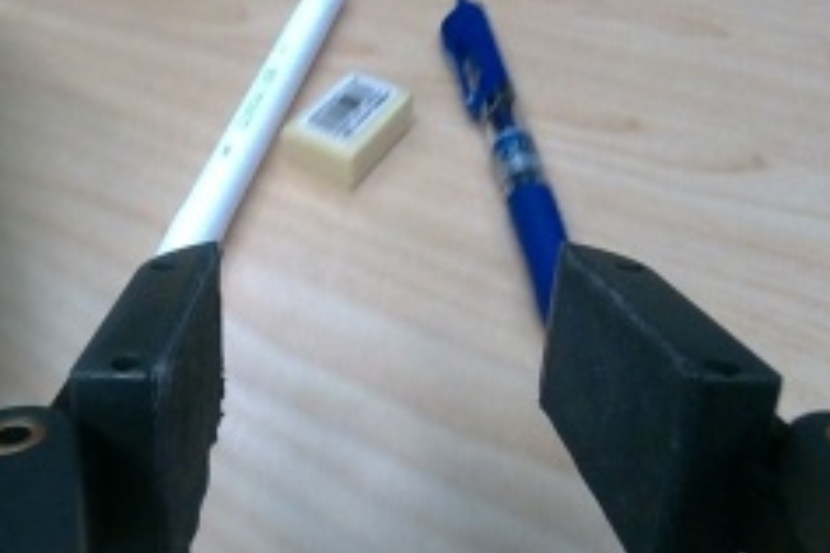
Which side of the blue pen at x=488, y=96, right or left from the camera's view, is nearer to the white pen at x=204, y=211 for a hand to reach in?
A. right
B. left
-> B
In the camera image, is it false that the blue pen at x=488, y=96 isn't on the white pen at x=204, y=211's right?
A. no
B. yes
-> B
